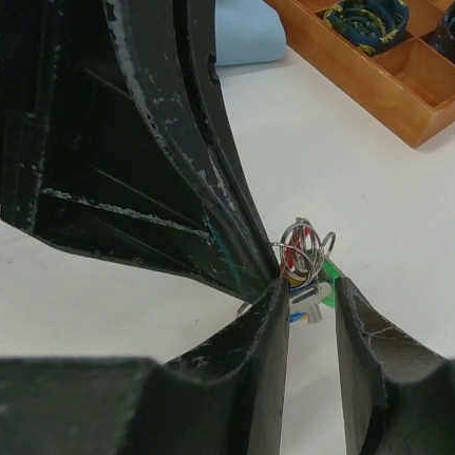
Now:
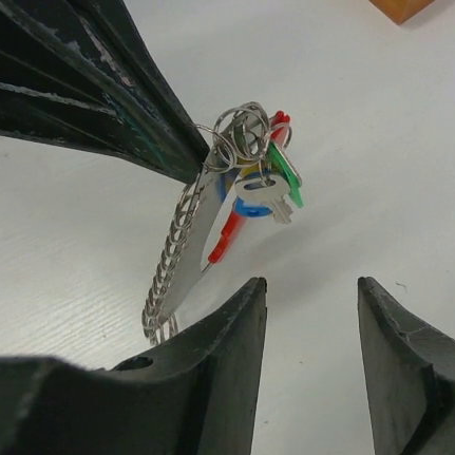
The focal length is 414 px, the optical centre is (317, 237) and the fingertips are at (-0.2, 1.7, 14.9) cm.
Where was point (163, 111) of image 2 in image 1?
[253, 233]
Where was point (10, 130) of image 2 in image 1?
[90, 250]
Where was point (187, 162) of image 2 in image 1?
[266, 284]
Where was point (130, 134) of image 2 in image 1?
[214, 256]
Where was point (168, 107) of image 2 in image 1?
[256, 229]
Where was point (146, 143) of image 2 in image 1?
[228, 264]
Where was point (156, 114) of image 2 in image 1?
[249, 236]
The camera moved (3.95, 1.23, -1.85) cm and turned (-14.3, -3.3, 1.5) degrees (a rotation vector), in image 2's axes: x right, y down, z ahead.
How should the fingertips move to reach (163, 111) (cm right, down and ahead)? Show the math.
In image 1: (253, 233)
Lens distortion: small
Without the rotation = (253, 233) rotated by (14.3, 3.3, -1.5) degrees = (274, 129)
Shift in x = 274 − 163 = 111 px
Pixels from centre = 274 − 317 = -43 px
Depth = (focal length × move right − pixels from centre × move ahead) ÷ shift = (414 × 3.95 − (-43) × (-1.85)) ÷ 111 = (1635.3 − 79.55) ÷ 111 = 1555.75 ÷ 111 = 14.0 cm
Right of the camera = (x − centre x) × depth ÷ focal length = (163 − 317) × 14.0 ÷ 414 = -5.2 cm
Down from the camera = (y − centre y) × depth ÷ focal length = (111 − 237) × 14.0 ÷ 414 = -4.3 cm
Offset = (right, down, depth) − fingertips = (-5.2, -4.3, 14.0) − (-0.2, 1.7, 14.9) = (-5.0, -6.0, -0.9) cm
Is that point where the fingertips would close? no
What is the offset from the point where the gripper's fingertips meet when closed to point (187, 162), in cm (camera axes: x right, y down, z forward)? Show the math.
In image 1: (266, 284)
Lens distortion: small
Without the rotation = (266, 284) rotated by (14.3, 3.3, -1.5) degrees = (290, 181)
Shift in x = 290 − 187 = 103 px
Pixels from centre = 290 − 317 = -27 px
Depth = (focal length × move right − pixels from centre × move ahead) ÷ shift = (414 × 3.95 − (-27) × (-1.85)) ÷ 103 = (1635.3 − 49.95) ÷ 103 = 1585.35 ÷ 103 = 15.4 cm
Right of the camera = (x − centre x) × depth ÷ focal length = (187 − 317) × 15.4 ÷ 414 = -4.8 cm
Down from the camera = (y − centre y) × depth ÷ focal length = (162 − 237) × 15.4 ÷ 414 = -2.8 cm
Offset = (right, down, depth) − fingertips = (-4.8, -2.8, 15.4) − (-0.2, 1.7, 14.9) = (-4.6, -4.5, 0.5) cm
Is that point where the fingertips would close? no
